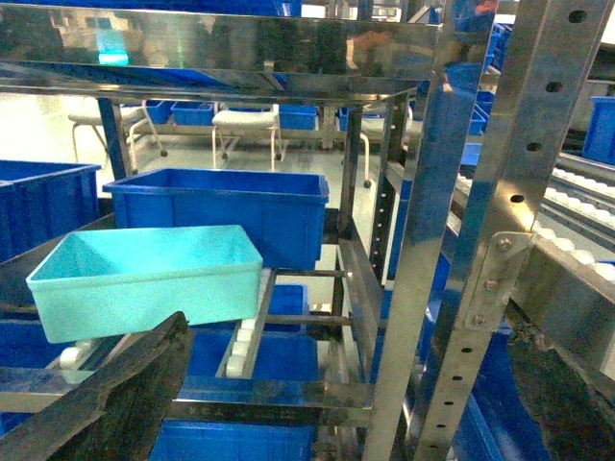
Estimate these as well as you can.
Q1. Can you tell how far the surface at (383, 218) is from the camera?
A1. 112.8 centimeters

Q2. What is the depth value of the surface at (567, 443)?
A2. 7.9 centimeters

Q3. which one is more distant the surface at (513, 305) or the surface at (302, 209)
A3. the surface at (302, 209)

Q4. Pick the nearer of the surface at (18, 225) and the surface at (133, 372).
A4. the surface at (133, 372)

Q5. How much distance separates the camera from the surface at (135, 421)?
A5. 7.4 centimeters

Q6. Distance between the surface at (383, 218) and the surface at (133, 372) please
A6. 108.5 centimeters

